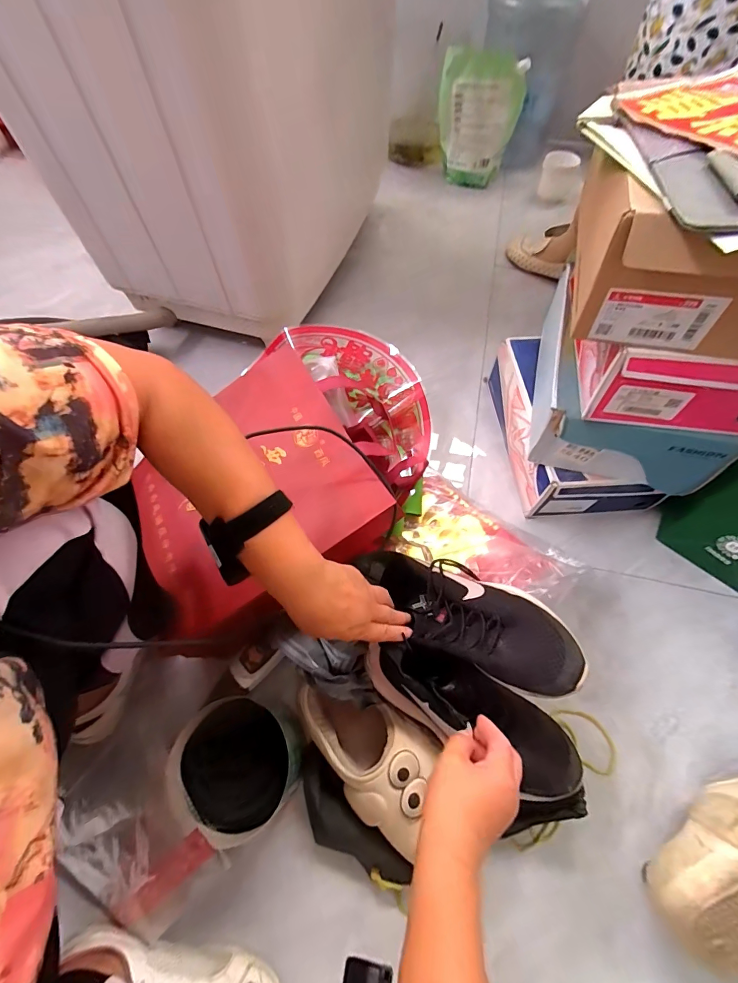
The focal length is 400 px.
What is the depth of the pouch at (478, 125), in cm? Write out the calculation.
Endpoints: (488, 50), (468, 187)
Physical span: about 38.4 cm
Span in pixels = sqrt((488 - 468)^2 + (187 - 50)^2) = 138 px
Distance = focal length * physical span / span in pixels = 400 * 38.4 / 138 = 111.3 cm
